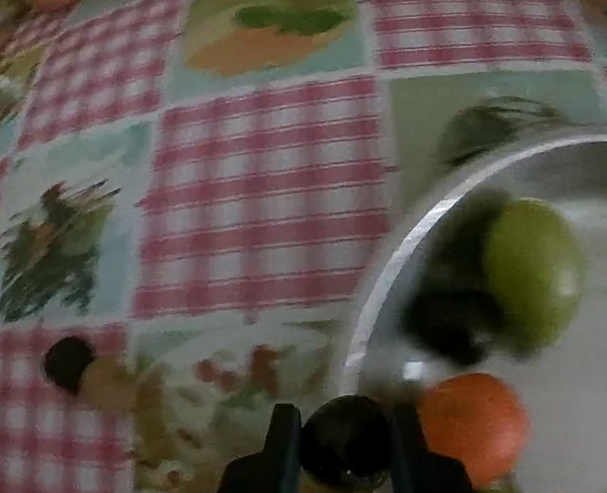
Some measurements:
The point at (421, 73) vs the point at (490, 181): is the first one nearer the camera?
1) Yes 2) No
2)

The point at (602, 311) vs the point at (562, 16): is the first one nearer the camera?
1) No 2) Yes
2)

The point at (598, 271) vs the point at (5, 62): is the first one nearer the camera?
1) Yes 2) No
1)

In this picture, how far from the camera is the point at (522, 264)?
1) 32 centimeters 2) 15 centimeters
2)

